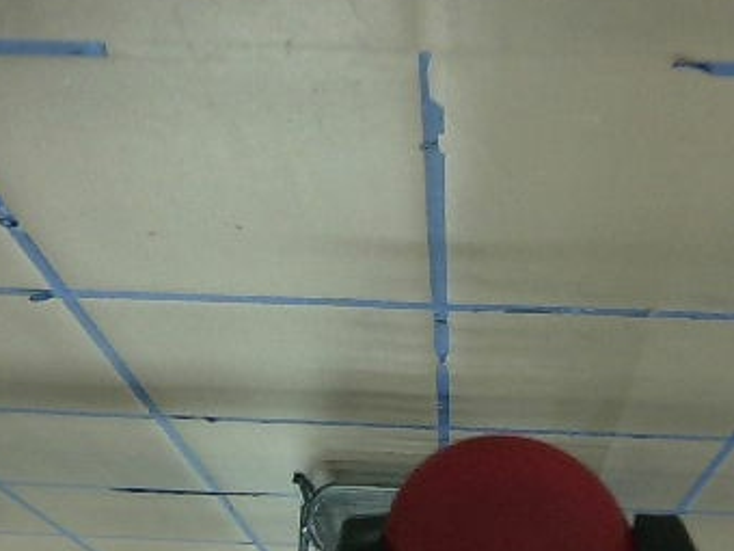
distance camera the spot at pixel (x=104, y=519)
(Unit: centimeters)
121 cm
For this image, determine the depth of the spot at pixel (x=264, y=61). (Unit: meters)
0.43 m
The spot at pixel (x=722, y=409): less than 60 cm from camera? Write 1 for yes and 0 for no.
0
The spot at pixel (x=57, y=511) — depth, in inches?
47 in
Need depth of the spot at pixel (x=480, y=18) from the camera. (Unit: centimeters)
39 cm
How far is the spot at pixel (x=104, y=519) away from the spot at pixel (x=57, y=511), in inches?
2 in
